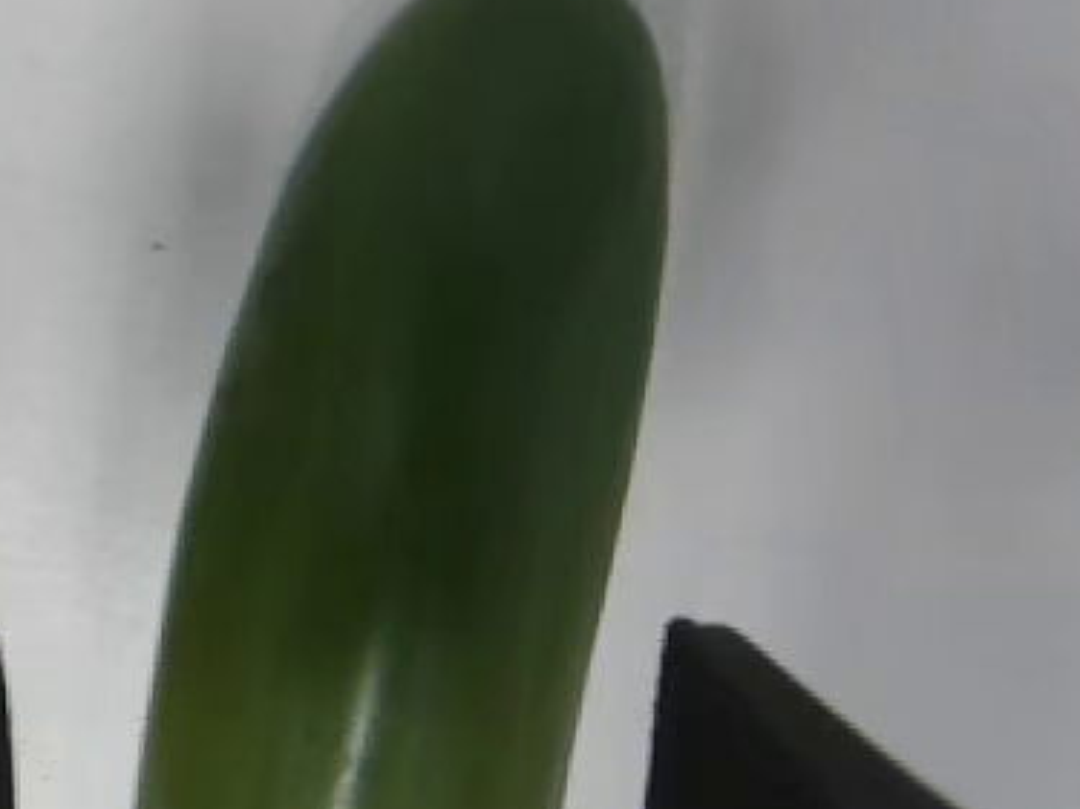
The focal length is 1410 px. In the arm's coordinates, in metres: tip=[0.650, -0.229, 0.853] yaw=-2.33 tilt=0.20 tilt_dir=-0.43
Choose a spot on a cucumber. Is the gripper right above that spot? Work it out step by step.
Cucumber: pixel (404, 574)
Spot straight below the gripper: (333, 663)
Offset right in the image ≈ 0.007 m
Offset up in the image ≈ 0.009 m
Image right, in the arm's axes = (cos(yaw), sin(yaw)) = (cos(-2.33), sin(-2.33)) = (-0.688, -0.725)
Image up, in the arm's axes = (-sin(yaw), cos(yaw)) = (0.725, -0.688)
Move = offset right × image right + offset up × image up = 0.007 × (-0.688, -0.725) + 0.009 × (0.725, -0.688) = (0.002, -0.011) m
Target = tip + move = (0.650, -0.229) + (0.002, -0.011) = (0.652, -0.240) m
Length of the move = √(0.002² + (-0.011)²) = 0.011 m
Lined up (within 0.02 m)? 0.011 < 0.02, so yes
